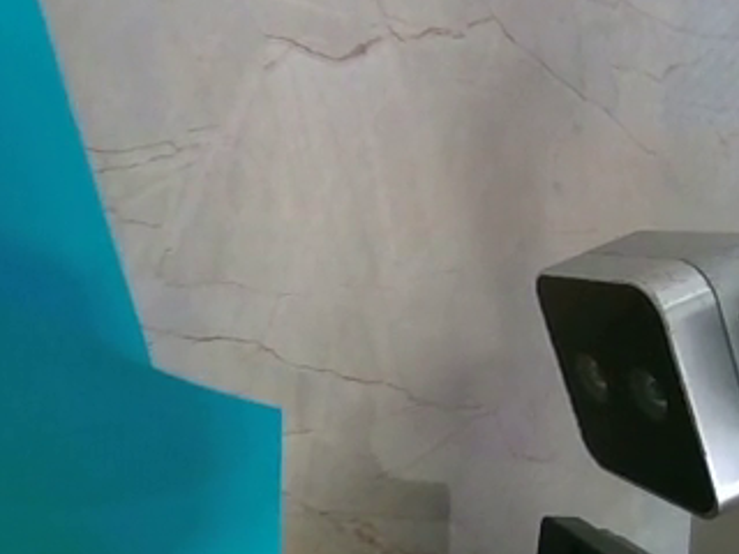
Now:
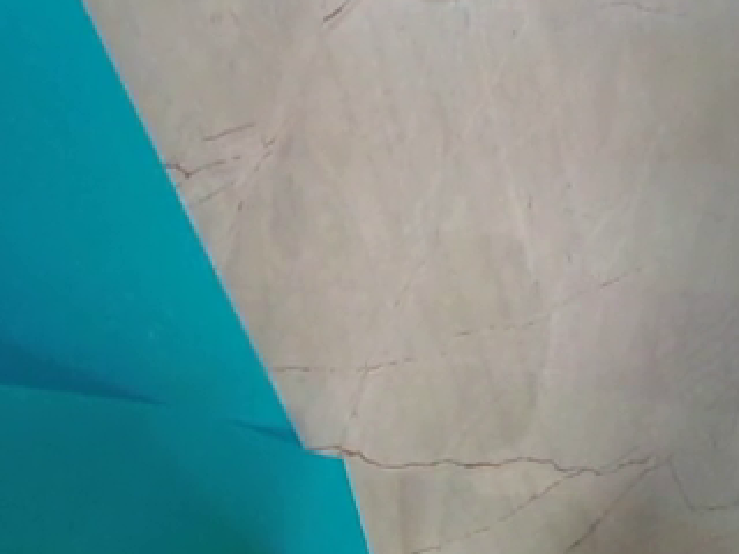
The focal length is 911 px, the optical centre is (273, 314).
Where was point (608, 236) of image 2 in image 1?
[449, 237]
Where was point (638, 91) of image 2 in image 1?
[472, 141]
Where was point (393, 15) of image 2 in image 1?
[306, 69]
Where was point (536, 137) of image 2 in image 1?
[399, 161]
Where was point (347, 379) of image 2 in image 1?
[267, 299]
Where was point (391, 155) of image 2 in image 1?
[301, 158]
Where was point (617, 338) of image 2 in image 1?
[455, 311]
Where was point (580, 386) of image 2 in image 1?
[427, 340]
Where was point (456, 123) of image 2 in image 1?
[344, 143]
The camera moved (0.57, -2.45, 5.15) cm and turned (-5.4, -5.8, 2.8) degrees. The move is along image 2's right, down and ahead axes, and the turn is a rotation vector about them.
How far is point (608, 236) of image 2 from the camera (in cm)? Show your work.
Same point in image 1: (449, 237)
Lens distortion: small
Without the rotation = (449, 237) rotated by (5.4, 5.8, -2.8) degrees = (544, 135)
Shift in y = 135 - 236 = -101 px
Pixels from centre = 135 - 314 = -179 px
Depth = (focal length * move down - pixels from centre * move ahead) / shift = (911 * (-2.45) - (-179) * 5.15) / (-101) = (-2231.95 - (-921.85)) / (-101) = -1310.1 / (-101) = 13.0 cm
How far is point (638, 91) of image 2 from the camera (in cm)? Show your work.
Same point in image 1: (472, 141)
Lens distortion: small
Without the rotation = (472, 141) rotated by (5.4, 5.8, -2.8) degrees = (566, 31)
Shift in x = 566 - 638 = -72 px
Pixels from centre = 566 - 273 = 293 px
Depth = (focal length * move right - pixels from centre * move ahead) / shift = (911 * 0.57 - 293 * 5.15) / (-72) = (519.27 - 1508.95) / (-72) = -989.68 / (-72) = 13.7 cm
